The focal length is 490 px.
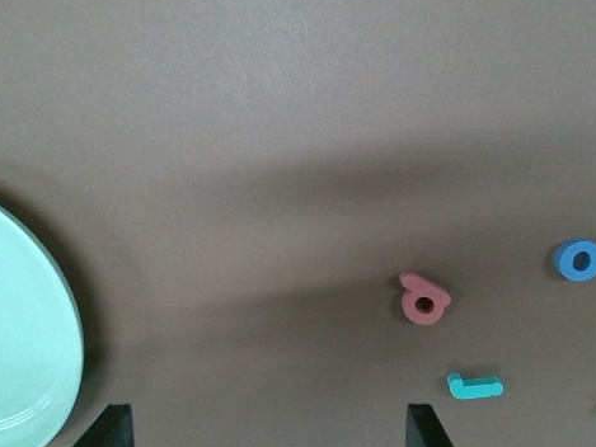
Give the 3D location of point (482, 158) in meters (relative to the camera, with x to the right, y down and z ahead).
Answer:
(0.102, -0.036, 0.272)

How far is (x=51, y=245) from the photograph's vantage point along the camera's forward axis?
0.29 meters

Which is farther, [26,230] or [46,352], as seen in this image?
[46,352]

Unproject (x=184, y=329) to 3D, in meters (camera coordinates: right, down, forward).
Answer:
(-0.070, 0.066, 0.304)

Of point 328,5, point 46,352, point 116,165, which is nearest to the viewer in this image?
point 328,5

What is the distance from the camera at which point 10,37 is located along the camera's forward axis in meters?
0.27

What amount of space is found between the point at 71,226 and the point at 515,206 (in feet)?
0.84

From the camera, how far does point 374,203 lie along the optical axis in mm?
280

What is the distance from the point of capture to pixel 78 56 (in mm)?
267

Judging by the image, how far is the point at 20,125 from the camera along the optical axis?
27.7cm

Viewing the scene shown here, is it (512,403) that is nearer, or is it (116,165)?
(116,165)

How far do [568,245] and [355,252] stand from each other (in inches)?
4.73

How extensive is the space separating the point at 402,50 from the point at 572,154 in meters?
0.11

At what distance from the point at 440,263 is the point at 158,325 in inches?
6.89

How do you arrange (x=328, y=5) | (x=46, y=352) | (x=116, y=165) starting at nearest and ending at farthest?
1. (x=328, y=5)
2. (x=116, y=165)
3. (x=46, y=352)

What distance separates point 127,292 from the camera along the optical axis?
29.9 cm

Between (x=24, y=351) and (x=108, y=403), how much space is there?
62 millimetres

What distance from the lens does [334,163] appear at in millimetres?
276

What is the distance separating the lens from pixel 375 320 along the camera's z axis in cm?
29.7

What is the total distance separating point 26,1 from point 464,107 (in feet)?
0.79

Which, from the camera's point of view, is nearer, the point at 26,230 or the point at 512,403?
the point at 26,230

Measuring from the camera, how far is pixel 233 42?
0.26 meters

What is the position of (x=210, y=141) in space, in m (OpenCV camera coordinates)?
(-0.049, -0.045, 0.275)
